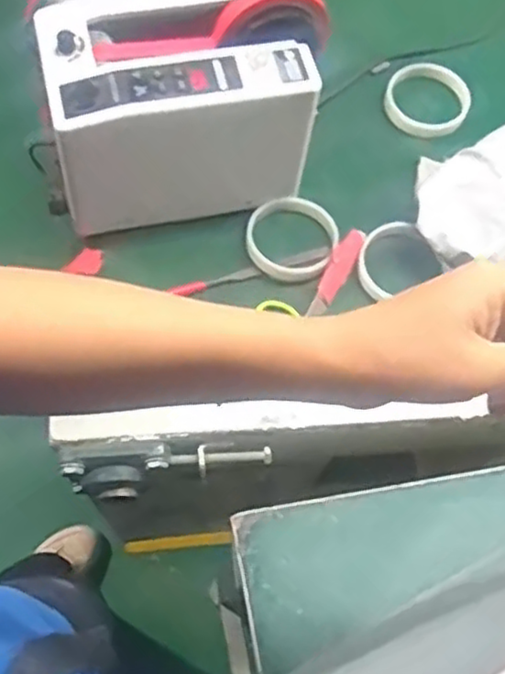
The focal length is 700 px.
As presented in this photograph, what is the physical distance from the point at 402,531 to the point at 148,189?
364 millimetres

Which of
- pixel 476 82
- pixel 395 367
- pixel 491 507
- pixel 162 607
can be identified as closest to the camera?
pixel 395 367

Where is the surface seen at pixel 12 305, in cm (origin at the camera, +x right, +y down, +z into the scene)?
(-9.9, -1.2, 28.6)

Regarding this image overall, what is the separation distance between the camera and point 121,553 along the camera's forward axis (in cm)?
122.5

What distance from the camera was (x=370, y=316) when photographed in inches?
11.13

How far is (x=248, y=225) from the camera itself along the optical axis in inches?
25.87

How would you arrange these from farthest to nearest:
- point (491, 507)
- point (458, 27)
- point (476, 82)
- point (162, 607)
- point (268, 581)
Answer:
point (162, 607) → point (458, 27) → point (476, 82) → point (491, 507) → point (268, 581)

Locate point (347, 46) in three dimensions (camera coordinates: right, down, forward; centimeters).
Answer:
(10.8, -33.1, 82.2)

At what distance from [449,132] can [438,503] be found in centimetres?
37.5

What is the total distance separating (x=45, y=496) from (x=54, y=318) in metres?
1.060

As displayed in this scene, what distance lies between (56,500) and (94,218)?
78.0cm

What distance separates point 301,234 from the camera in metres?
0.668

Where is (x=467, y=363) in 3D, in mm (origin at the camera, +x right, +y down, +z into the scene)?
(80, 10, 265)

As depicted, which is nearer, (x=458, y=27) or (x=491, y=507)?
(x=491, y=507)

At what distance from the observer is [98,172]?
1.904ft

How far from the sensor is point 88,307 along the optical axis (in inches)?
11.62

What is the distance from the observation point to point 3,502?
1253 millimetres

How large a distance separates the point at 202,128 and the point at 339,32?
0.338 m

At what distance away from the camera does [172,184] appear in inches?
24.38

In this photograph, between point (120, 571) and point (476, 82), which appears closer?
point (476, 82)

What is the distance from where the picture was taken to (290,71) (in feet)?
1.843

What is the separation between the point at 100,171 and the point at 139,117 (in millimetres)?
63

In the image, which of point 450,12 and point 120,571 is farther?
point 120,571
